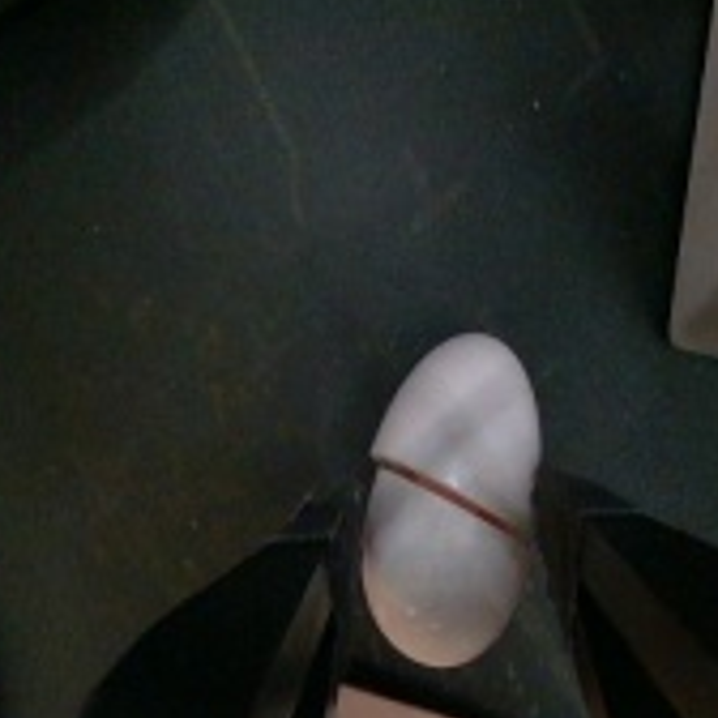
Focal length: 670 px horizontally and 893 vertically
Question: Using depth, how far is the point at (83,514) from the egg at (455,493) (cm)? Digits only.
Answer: 10.1

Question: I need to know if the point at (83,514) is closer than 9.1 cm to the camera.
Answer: no

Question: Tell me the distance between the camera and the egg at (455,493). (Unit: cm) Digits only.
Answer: 13.9

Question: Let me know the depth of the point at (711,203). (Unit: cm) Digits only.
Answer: 16.1

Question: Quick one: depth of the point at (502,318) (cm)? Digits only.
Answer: 17.9

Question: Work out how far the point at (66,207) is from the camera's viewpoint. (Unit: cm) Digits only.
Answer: 17.8

